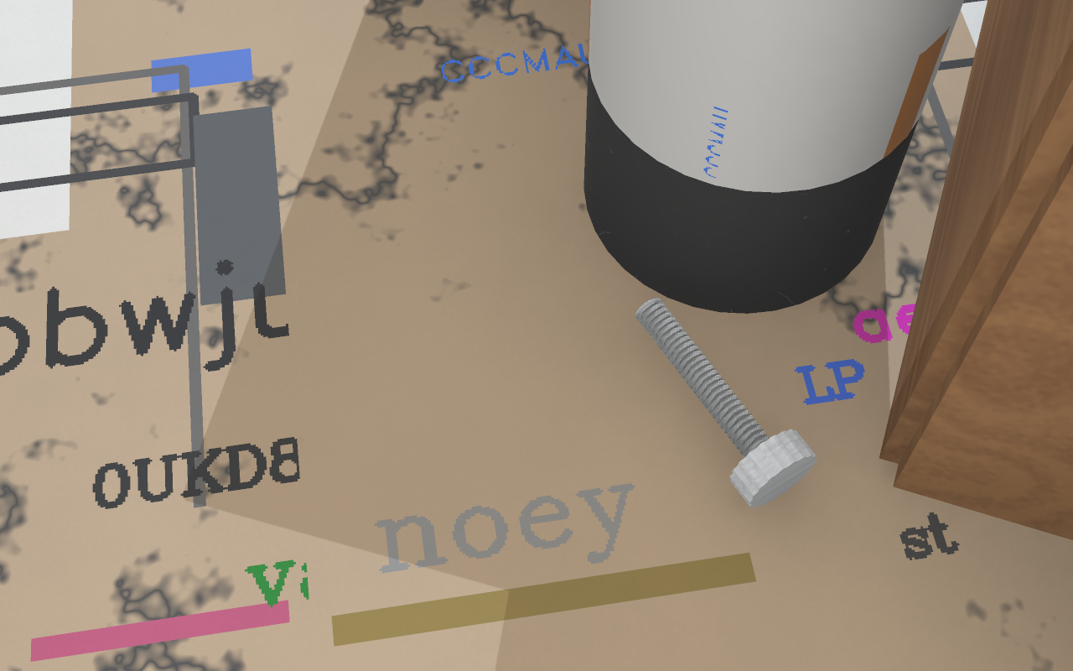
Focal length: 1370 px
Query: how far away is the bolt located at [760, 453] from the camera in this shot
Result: 23.2 cm.
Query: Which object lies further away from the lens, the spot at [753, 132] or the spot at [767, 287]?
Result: The spot at [767, 287].
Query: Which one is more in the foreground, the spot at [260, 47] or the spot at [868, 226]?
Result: The spot at [868, 226].
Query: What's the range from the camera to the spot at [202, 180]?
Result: 27.7 cm.
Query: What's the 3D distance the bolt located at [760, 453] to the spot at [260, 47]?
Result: 14.2 cm.
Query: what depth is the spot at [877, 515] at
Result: 24.0 cm.
